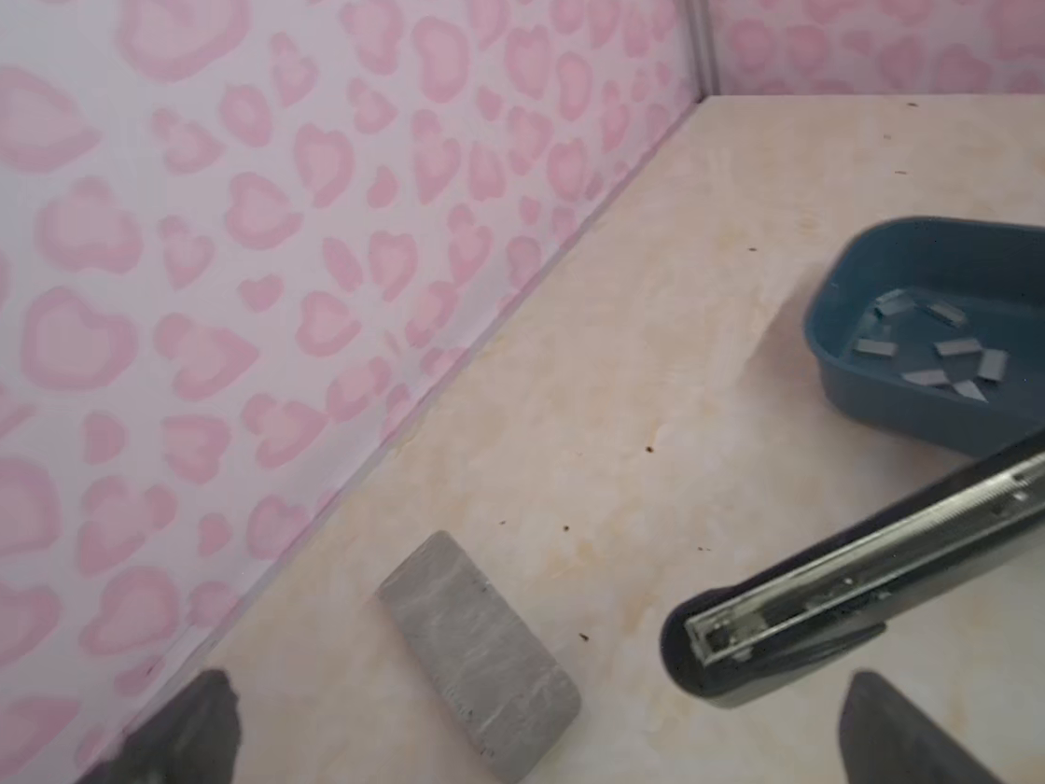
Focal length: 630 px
Measure longest side of the grey speckled block. No need to be exact. Tell me briefly. -> Probably 0.16 m.
For a two-finger grasp, how wide is the grey speckled block? No need to be exact. Tell me briefly. -> Just about 0.07 m.
depth from camera for the dark blue tray
No need to be exact. Tell me briefly. -> 0.46 m, roughly.
